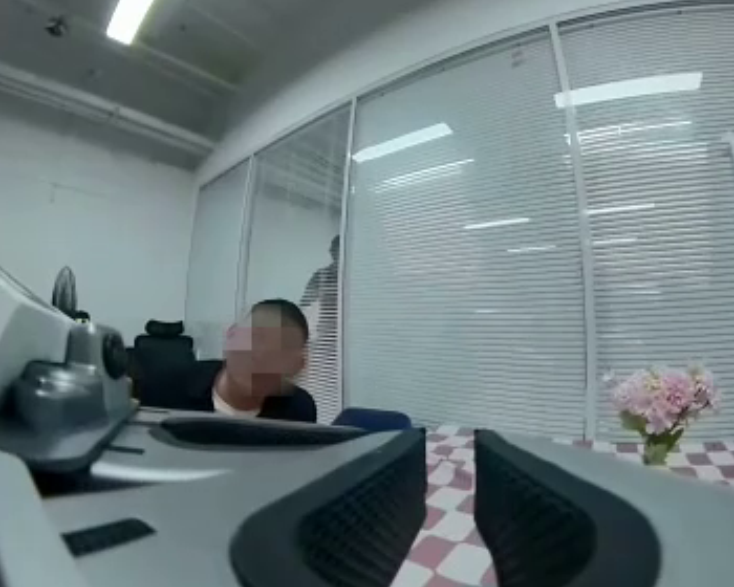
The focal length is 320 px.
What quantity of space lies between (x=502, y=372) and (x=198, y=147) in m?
3.470

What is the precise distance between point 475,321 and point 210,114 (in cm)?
379.0

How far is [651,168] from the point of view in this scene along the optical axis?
69.1 centimetres

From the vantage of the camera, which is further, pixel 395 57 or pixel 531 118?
pixel 395 57

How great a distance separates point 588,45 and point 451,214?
2.982 feet

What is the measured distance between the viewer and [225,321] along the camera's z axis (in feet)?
7.984

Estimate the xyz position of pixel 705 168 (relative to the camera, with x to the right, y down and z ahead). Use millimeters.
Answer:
(1016, -389, 567)

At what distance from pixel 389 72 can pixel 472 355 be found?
150.5 cm

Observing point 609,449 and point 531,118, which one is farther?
point 531,118

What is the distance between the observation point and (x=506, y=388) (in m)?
0.999

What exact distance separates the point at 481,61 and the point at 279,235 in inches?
59.35

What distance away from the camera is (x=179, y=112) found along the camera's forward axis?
121.22 inches

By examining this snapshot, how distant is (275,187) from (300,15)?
1.693m

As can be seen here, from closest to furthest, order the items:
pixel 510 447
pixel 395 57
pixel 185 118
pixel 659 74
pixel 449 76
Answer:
pixel 510 447 < pixel 659 74 < pixel 449 76 < pixel 395 57 < pixel 185 118

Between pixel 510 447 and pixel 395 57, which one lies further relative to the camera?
pixel 395 57

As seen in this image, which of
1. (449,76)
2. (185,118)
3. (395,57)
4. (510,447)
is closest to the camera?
(510,447)

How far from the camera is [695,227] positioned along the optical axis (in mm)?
601

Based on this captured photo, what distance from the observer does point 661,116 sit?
2.146ft

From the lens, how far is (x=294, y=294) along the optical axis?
1.851 meters

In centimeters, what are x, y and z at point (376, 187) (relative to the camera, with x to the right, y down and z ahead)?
(3.3, -50.6, 147.5)

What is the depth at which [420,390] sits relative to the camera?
1.233 meters

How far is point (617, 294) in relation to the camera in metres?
0.766

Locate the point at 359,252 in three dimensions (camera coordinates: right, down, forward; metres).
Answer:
(-0.037, -0.194, 1.514)
